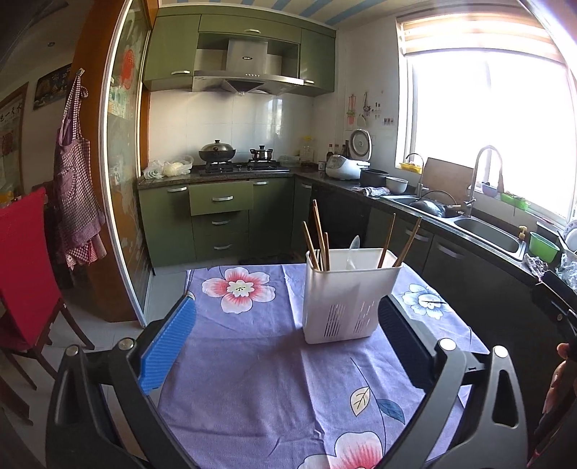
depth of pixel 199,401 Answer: roughly 23 centimetres
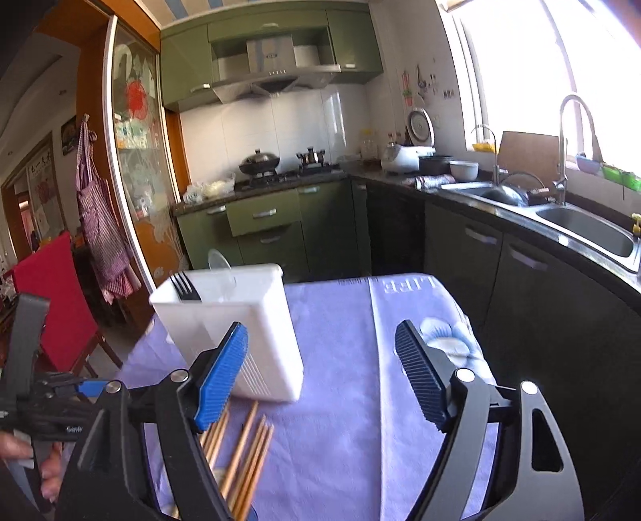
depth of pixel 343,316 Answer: roughly 40 centimetres
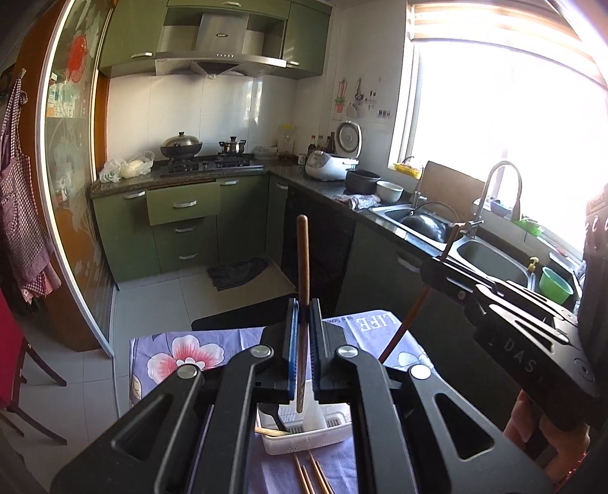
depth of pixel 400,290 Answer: roughly 85 centimetres
